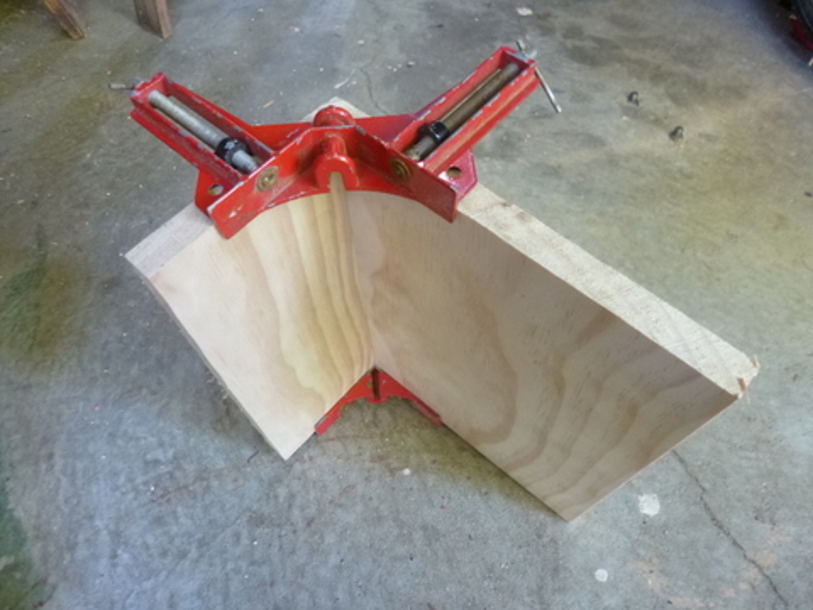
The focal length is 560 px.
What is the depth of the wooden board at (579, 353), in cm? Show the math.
Endpoints: (351, 195), (700, 428)
True span ≈ 29.1 cm
Span in pixels = sqrt((700 - 351)^2 + (428 - 195)^2) = 420 px
Depth = focal length * true span / span in pixels = 560 * 29.1 / 420 = 38.8 cm
